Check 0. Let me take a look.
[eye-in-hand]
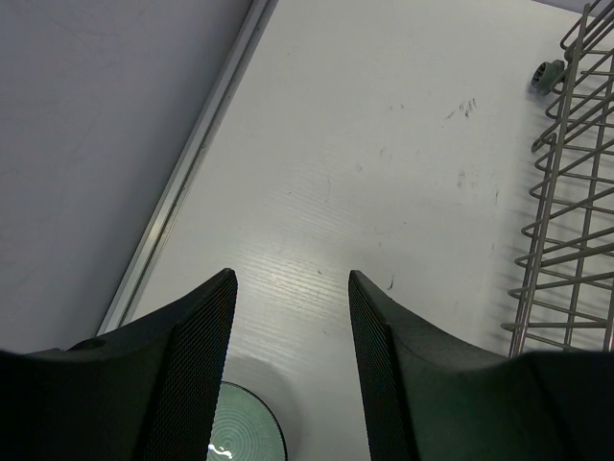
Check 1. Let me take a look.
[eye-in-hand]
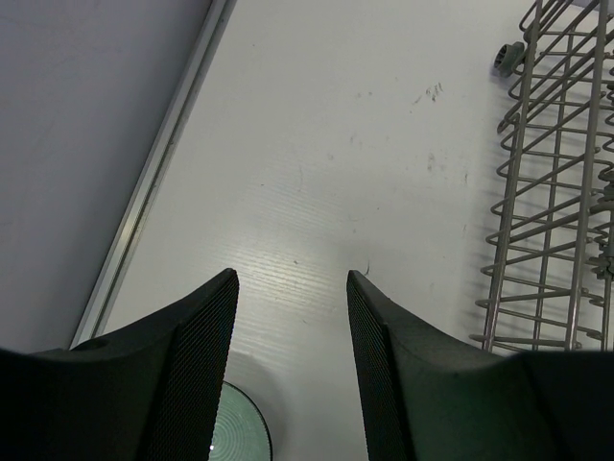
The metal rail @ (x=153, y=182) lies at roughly 15.5in from the camera.
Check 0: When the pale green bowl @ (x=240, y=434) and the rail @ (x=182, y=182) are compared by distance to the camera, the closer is the pale green bowl.
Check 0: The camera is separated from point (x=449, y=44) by 17.0in.
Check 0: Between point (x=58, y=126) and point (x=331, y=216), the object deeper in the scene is point (x=331, y=216).
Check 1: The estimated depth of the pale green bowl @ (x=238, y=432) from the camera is 12.1in.
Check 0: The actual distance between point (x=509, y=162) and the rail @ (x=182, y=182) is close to 13.7in.
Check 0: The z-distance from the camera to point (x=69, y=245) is 11.9in.
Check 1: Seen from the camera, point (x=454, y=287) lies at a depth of 14.2in.
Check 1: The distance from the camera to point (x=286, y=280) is 14.1in.
